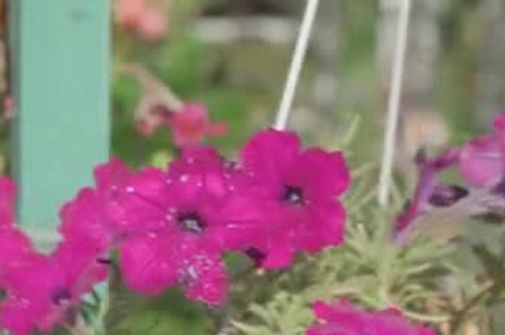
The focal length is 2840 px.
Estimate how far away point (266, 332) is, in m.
1.255
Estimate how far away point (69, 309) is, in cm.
126.3
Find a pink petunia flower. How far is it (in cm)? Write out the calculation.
Position in the image: (184, 225)
Endpoints: (140, 292), (226, 162)
Size in pixels = √((226 − 140)² + (292 − 162)²) = 156 px
Actual size ≈ 6.6 cm
Depth = focal length × actual size / size in pixels = 2840 × 6.6 / 156 = 120.2 cm
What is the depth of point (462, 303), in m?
1.327
